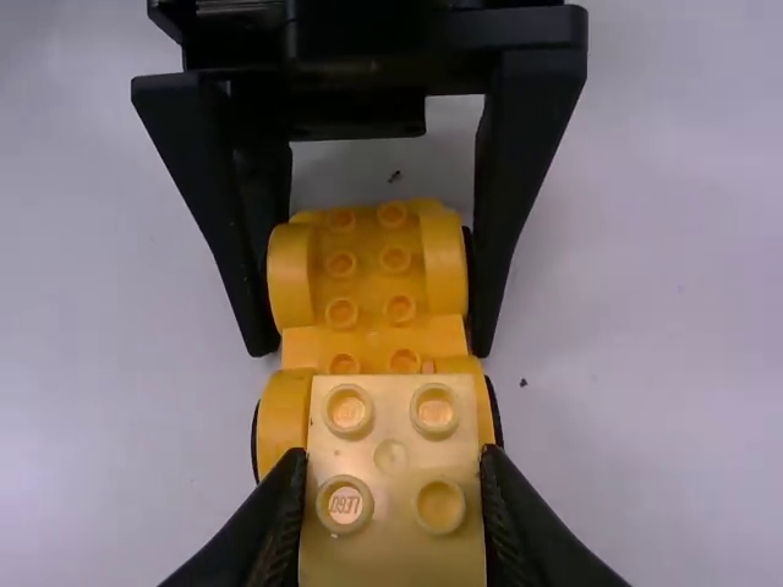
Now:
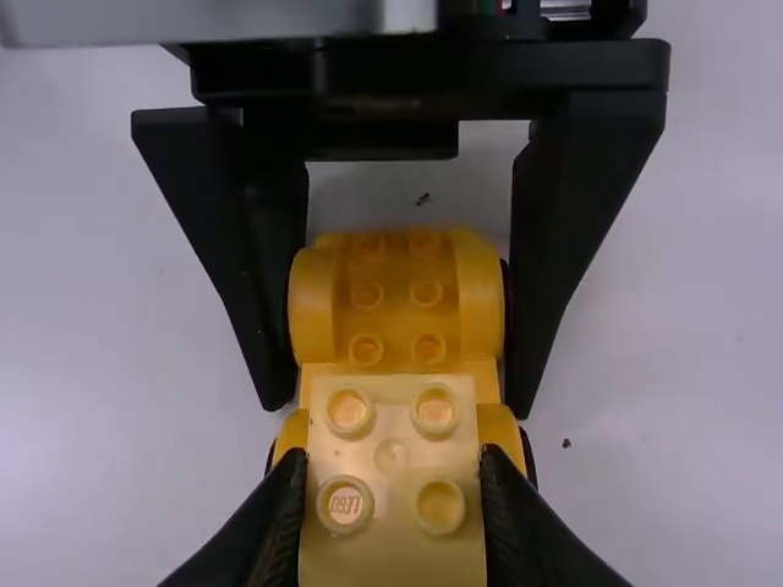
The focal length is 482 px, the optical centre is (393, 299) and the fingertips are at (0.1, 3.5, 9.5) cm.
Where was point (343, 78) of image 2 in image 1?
[311, 44]
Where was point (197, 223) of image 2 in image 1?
[191, 180]
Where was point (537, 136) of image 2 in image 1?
[488, 105]
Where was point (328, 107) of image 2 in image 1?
[299, 74]
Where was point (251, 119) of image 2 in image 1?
[237, 91]
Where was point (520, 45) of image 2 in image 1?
[462, 12]
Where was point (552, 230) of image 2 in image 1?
[491, 174]
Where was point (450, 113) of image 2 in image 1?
[408, 79]
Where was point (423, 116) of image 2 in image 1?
[385, 83]
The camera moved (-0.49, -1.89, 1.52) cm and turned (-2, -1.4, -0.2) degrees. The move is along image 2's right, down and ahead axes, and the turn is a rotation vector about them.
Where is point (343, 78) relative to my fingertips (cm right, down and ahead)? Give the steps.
Match in image 1: (311, 44)
Lens distortion: small
Corrected for the turn = (311, 44) rotated by (2, 1.4, 0.2) degrees = (323, 23)
Shift in y = 23 - 78 = -55 px
Pixels from centre = 23 - 299 = -276 px
Depth = (focal length * move down - pixels from centre * move ahead) / shift = (482 * (-1.89) - (-276) * 1.52) / (-55) = (-910.98 - (-419.52)) / (-55) = -491.46 / (-55) = 8.9 cm
Right of the camera = (x - centre x) * depth / focal length = (343 - 393) * 8.9 / 482 = -0.9 cm
Down from the camera = (y - centre y) * depth / focal length = (78 - 299) * 8.9 / 482 = -4.1 cm
Offset = (right, down, depth) - fingertips = (-0.9, -4.1, 8.9) - (0.1, 3.5, 9.5) = (-1.0, -7.6, -0.6) cm
Between the fingers? no
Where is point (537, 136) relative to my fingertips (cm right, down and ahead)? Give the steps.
Match in image 1: (488, 105)
Lens distortion: small
Corrected for the turn = (488, 105) rotated by (2, 1.4, 0.2) degrees = (503, 84)
Shift in y = 84 - 136 = -52 px
Pixels from centre = 84 - 299 = -215 px
Depth = (focal length * move down - pixels from centre * move ahead) / shift = (482 * (-1.89) - (-215) * 1.52) / (-52) = (-910.98 - (-326.8)) / (-52) = -584.18 / (-52) = 11.2 cm
Right of the camera = (x - centre x) * depth / focal length = (537 - 393) * 11.2 / 482 = 3.3 cm
Down from the camera = (y - centre y) * depth / focal length = (136 - 299) * 11.2 / 482 = -3.8 cm
Offset = (right, down, depth) - fingertips = (3.3, -3.8, 11.2) - (0.1, 3.5, 9.5) = (3.2, -7.3, 1.7) cm
Between the fingers? no
